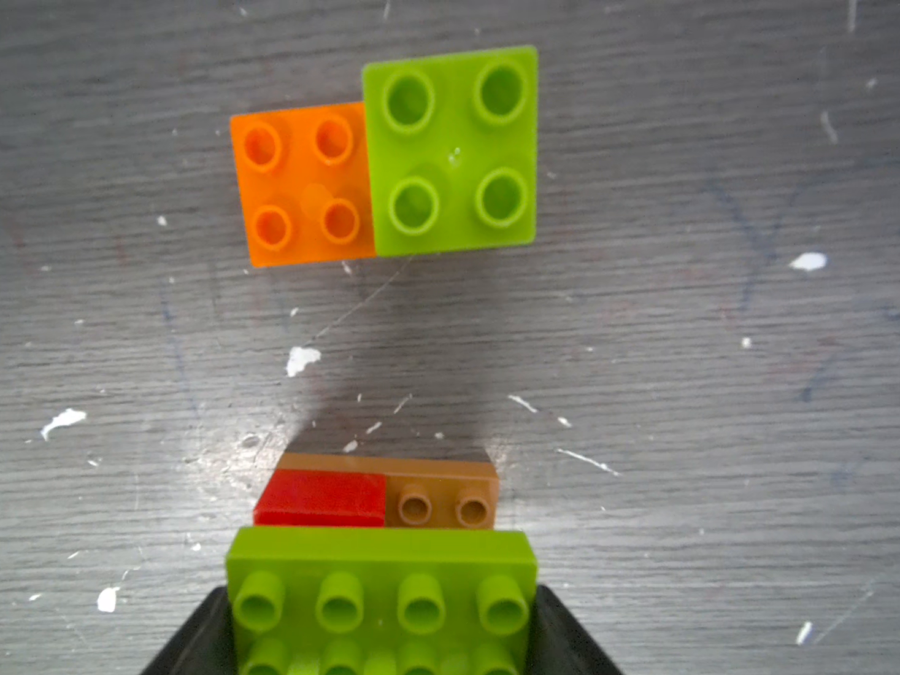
(1) Would a block dropped immediately to the image-left of the taller lime green square brick located at column 448, row 108 crowd the space between the taller lime green square brick located at column 448, row 108 and the orange square brick located at column 301, row 154?
Solution: Yes.
(2) Asked to hand over the right-hand one of the two as seen in the picture, which would you give, the taller lime green square brick located at column 448, row 108 or the orange square brick located at column 301, row 154?
Solution: The taller lime green square brick.
